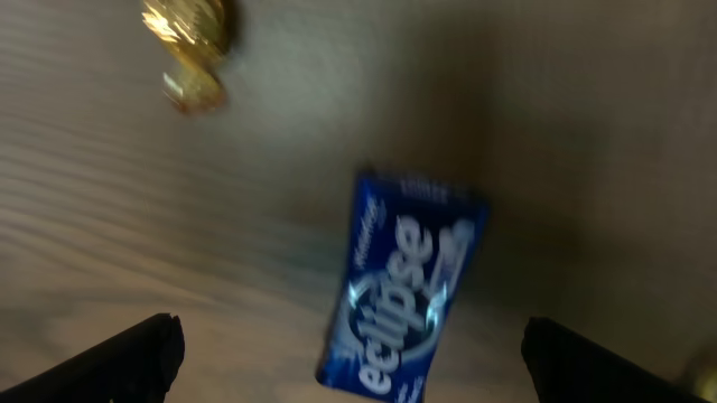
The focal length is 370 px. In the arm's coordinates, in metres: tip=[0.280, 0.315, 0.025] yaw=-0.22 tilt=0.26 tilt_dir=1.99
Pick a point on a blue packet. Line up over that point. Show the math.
Blue packet: at (402, 293)
Where the gripper would land: (369, 277)
Offset right in the picture ≈ 0.011 m
Offset up in the picture ≈ -0.005 m
Picture right, in the arm's axes = (cos(yaw), sin(yaw)) = (cos(-0.22), sin(-0.22)) = (0.976, -0.218)
Picture up, in the arm's axes = (-sin(yaw), cos(yaw)) = (0.218, 0.976)
Move = offset right * picture right + offset up * picture up = 0.011 * (0.976, -0.218) + (-0.005) * (0.218, 0.976) = (0.010, -0.007) m
New position = tip + move = (0.280, 0.315) + (0.010, -0.007) = (0.290, 0.308) m
Distance to move = sqrt(0.010^2 + (-0.007)^2) = 0.012 m
Already lined up (within 0.02 m)? 0.012 < 0.02, so yes
